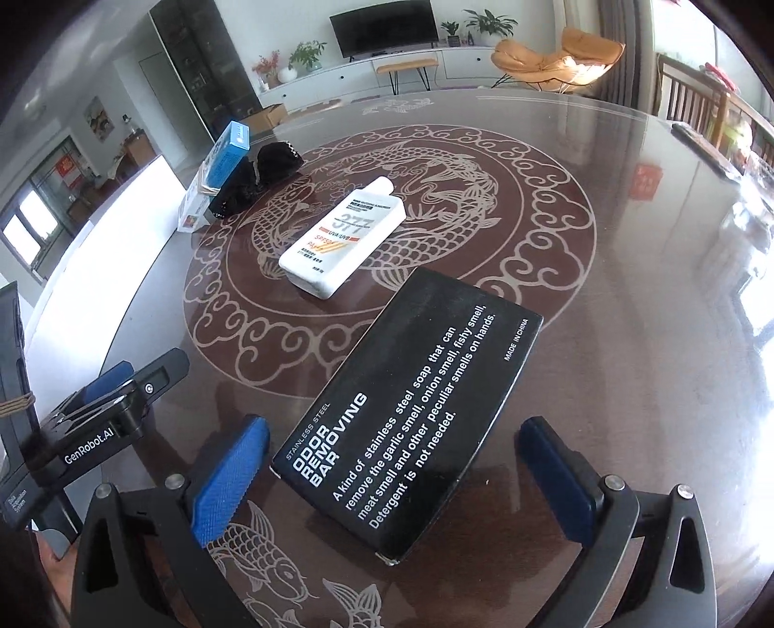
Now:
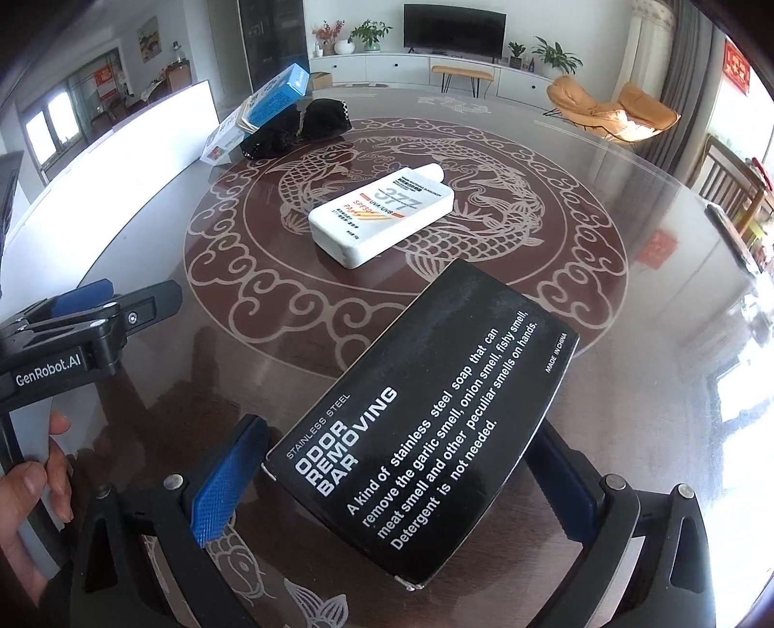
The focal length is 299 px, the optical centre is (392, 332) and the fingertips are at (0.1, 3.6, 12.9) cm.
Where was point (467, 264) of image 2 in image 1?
[426, 267]
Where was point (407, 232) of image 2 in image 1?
[367, 251]
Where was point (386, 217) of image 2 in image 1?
[344, 244]
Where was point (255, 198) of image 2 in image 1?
[234, 255]
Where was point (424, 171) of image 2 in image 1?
[373, 187]
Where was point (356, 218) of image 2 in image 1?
[319, 252]
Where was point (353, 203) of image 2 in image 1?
[314, 238]
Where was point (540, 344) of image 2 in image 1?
[498, 335]
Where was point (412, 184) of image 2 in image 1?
[364, 204]
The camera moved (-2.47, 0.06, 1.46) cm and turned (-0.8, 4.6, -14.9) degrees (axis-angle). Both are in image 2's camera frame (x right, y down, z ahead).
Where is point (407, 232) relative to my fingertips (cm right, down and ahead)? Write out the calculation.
Same point in image 1: (367, 251)
Lens distortion: small
Without the rotation = (367, 251) rotated by (0.8, -4.6, 14.9) degrees = (365, 239)
Disparity in x = 365 − 407 = -42 px
Pixels from centre = 365 − 392 = -27 px
Depth = (focal length × move right − pixels from centre × move ahead) ÷ disparity = (299 × (-2.47) − (-27) × 1.46) ÷ (-42) = (-738.53 − (-39.42)) ÷ (-42) = -699.11 ÷ (-42) = 16.6 cm
Right of the camera ≈ 0.9 cm
Down from the camera ≈ -5.8 cm
From the fingertips = (right, down, depth) − fingertips = (0.9, -5.8, 16.6) − (0.1, 3.6, 12.9) = (0.8, -9.4, 3.7) cm
Between the fingers? no
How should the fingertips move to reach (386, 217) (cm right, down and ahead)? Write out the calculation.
Same point in image 1: (344, 244)
Lens distortion: small
Without the rotation = (344, 244) rotated by (0.8, -4.6, 14.9) degrees = (344, 226)
Disparity in x = 344 − 386 = -42 px
Pixels from centre = 344 − 392 = -48 px
Depth = (focal length × move right − pixels from centre × move ahead) ÷ disparity = (299 × (-2.47) − (-48) × 1.46) ÷ (-42) = (-738.53 − (-70.08)) ÷ (-42) = -668.45 ÷ (-42) = 15.9 cm
Right of the camera ≈ -0.3 cm
Down from the camera ≈ -6.5 cm
From the fingertips = (right, down, depth) − fingertips = (-0.3, -6.5, 15.9) − (0.1, 3.6, 12.9) = (-0.4, -10.1, 3.0) cm
Between the fingers? no
